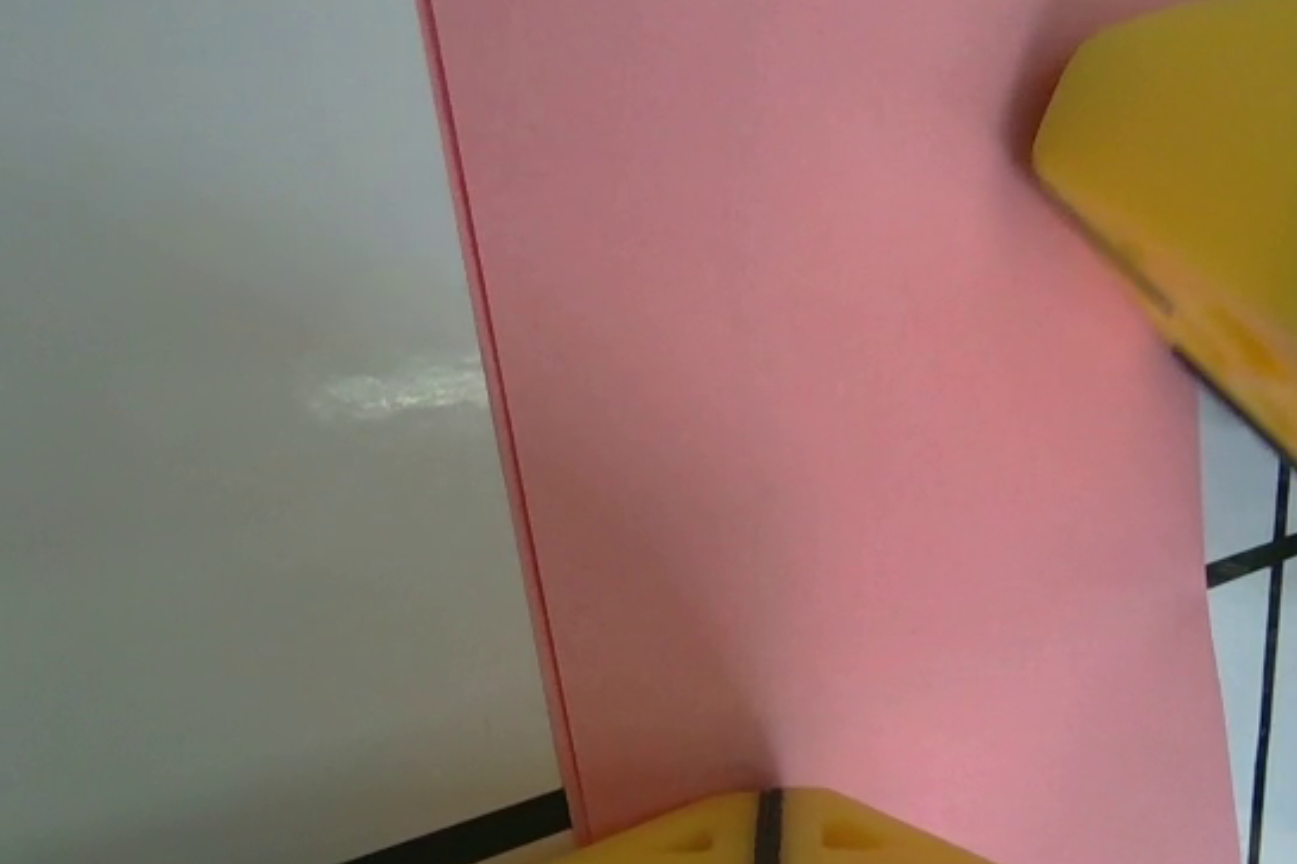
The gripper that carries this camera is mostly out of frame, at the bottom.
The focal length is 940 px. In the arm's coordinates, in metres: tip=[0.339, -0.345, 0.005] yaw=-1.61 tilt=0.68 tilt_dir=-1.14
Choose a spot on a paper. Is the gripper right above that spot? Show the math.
Paper: pixel (853, 443)
Where the gripper would land: (755, 828)
Gap right in the image ~ 0.012 m
Gap up in the image ~ 0.038 m
Image right, in the arm's axes = (cos(yaw), sin(yaw)) = (cos(-1.61), sin(-1.61)) = (-0.039, -0.999)
Image up, in the arm's axes = (-sin(yaw), cos(yaw)) = (0.999, -0.039)
Move = gap right * image right + gap up * image up = 0.012 * (-0.039, -0.999) + 0.038 * (0.999, -0.039) = (0.037, -0.013) m
Target = tip + move = (0.339, -0.345) + (0.037, -0.013) = (0.376, -0.358) m
Length of the move = sqrt(0.037**2 + (-0.013)**2) = 0.039 m
Lined up (within 0.02 m)? 0.039 >= 0.02, so no
